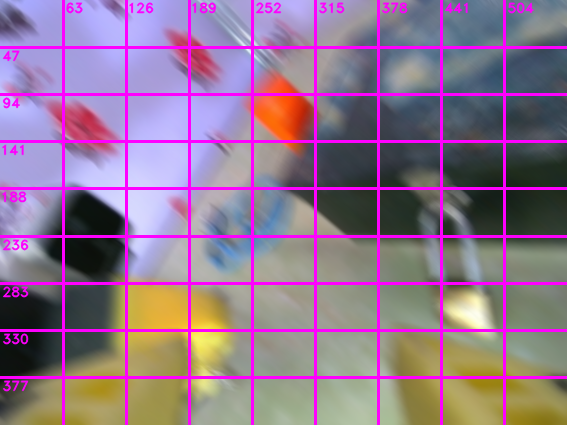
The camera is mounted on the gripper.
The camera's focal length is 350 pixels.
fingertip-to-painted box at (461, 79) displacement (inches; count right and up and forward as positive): [3.8, 2.4, 5.4]
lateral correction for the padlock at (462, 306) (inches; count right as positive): 3.8
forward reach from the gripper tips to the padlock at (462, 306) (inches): 3.3
